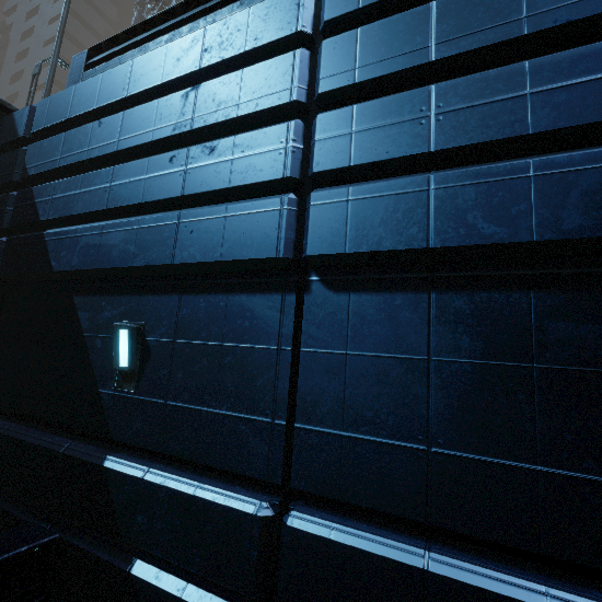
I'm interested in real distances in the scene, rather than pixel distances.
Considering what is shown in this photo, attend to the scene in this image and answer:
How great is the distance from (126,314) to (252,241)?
7.47 ft

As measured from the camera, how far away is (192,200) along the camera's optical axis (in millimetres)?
4470

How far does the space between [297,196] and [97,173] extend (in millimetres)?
3506

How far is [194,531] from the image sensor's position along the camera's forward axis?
353cm

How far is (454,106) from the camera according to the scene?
322cm

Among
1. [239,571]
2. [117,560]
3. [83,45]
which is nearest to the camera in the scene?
[239,571]

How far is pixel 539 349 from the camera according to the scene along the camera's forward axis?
111 inches

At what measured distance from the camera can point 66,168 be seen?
5.81 metres

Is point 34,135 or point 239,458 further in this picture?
point 34,135

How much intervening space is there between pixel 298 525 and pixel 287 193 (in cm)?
337

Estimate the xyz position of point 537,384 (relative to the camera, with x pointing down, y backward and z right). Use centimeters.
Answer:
(64, -278, 182)

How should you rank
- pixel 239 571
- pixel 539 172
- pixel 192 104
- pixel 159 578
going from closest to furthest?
pixel 539 172, pixel 239 571, pixel 159 578, pixel 192 104

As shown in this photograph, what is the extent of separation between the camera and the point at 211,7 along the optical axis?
18.6ft

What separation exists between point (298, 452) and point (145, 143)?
184 inches

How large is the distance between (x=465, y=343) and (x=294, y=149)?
2667mm

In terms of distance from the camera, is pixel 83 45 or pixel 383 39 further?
pixel 83 45

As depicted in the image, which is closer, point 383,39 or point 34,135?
point 383,39

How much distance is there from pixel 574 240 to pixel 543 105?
117 centimetres

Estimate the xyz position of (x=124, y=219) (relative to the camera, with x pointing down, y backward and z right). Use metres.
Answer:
(-1.18, -4.95, -2.56)

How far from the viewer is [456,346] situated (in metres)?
3.06

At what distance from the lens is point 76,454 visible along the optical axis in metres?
4.44

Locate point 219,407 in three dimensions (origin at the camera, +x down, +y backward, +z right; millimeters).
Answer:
(1195, -3915, -921)

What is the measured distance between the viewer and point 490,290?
3027 millimetres
